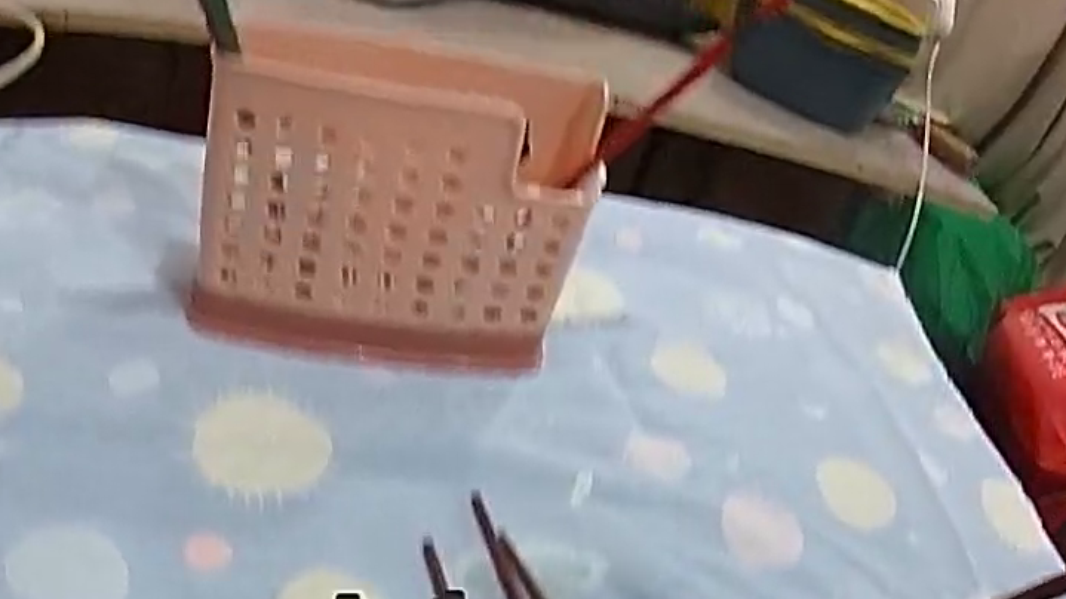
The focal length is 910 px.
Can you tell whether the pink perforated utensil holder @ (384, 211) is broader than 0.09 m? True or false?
true
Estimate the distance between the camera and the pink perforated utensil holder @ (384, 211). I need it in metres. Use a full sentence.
The estimated depth of the pink perforated utensil holder @ (384, 211) from the camera is 0.409 m.
